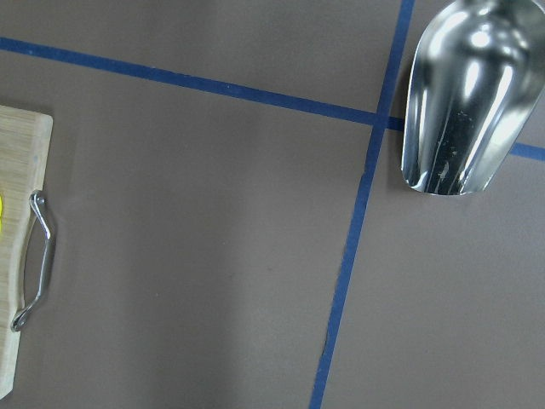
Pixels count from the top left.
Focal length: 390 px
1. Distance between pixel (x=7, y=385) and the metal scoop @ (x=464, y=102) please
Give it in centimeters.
roughly 43.5 cm
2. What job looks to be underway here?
No task is clearly underway, though it might involve scooping something.
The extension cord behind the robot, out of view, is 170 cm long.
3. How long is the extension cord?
170 cm
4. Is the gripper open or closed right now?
Can't tell, it isn't in view.
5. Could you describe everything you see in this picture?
A shiny metal scoop lies at the upper right of a plain grey surface crossed by blue lines. At the left edge is part of a pale wooden board or tray with a curved metal handle, and a bit of something yellow shows beside it.
